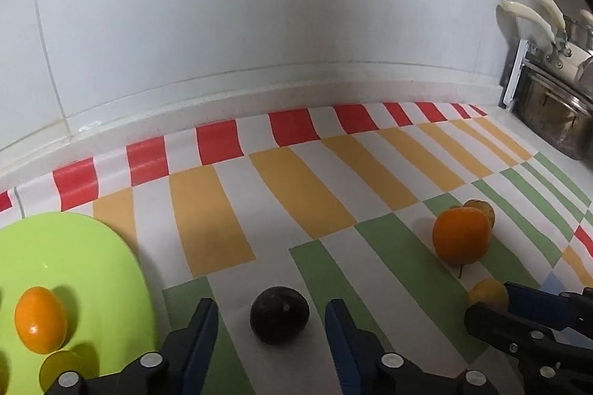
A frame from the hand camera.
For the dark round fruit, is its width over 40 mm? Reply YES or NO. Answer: NO.
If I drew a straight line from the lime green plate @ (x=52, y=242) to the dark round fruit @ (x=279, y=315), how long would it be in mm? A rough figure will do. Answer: 159 mm.
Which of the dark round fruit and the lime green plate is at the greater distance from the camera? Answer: The lime green plate.
